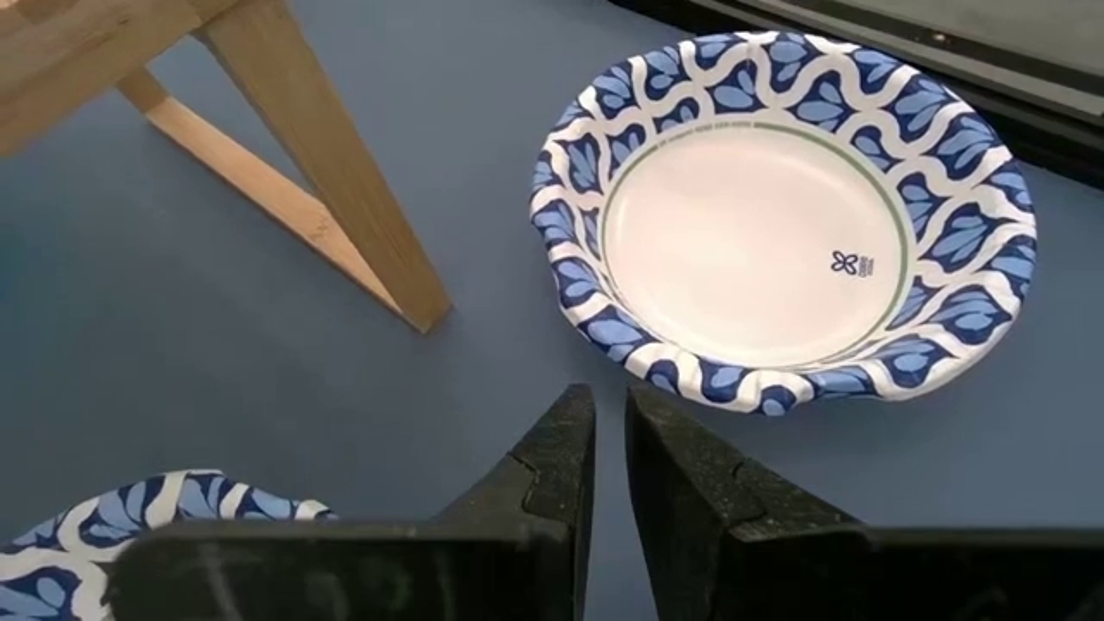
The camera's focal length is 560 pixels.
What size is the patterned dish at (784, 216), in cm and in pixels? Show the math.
Physical span ≈ 18.1 cm
Edge pixels: (533, 223), (1034, 223)
Apparent span = 1034 - 533 = 501 px
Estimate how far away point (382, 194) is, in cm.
19.0
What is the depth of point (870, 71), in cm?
24.1
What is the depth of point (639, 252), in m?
0.253
